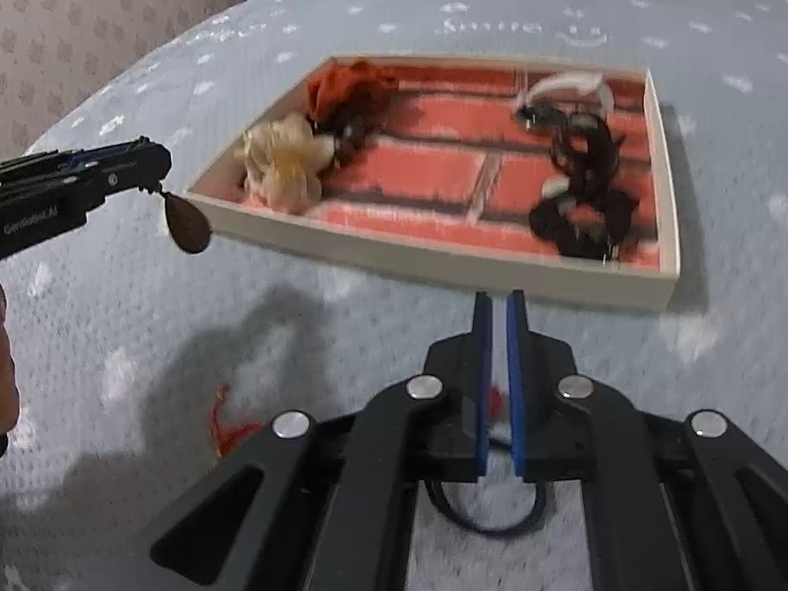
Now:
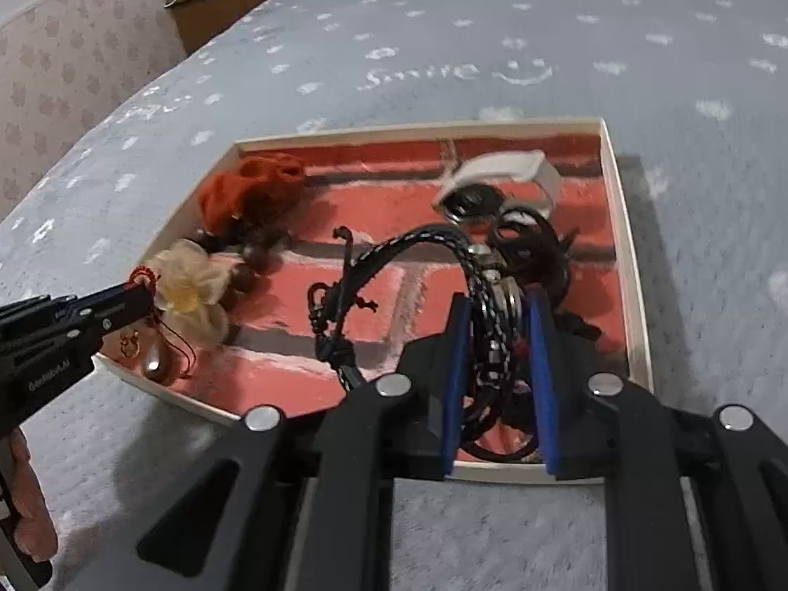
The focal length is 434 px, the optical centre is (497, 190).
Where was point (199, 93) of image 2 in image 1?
[275, 23]
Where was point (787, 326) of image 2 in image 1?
[781, 231]
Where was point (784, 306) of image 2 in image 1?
[779, 218]
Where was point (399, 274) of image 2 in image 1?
[481, 158]
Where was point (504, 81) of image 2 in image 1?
[565, 41]
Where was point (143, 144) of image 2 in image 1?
[220, 59]
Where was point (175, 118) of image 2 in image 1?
[252, 41]
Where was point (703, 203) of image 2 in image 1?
[722, 143]
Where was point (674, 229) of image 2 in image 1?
[697, 156]
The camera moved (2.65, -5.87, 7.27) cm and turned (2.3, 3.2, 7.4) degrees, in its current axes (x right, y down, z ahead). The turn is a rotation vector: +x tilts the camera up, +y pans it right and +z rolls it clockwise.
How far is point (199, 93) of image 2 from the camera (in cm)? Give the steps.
Match in image 1: (275, 23)
Lens distortion: too large to triangulate
Depth: about 61.0 cm
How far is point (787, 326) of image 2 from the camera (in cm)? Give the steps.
Match in image 1: (781, 231)
Lens distortion: too large to triangulate
Depth: about 18.6 cm
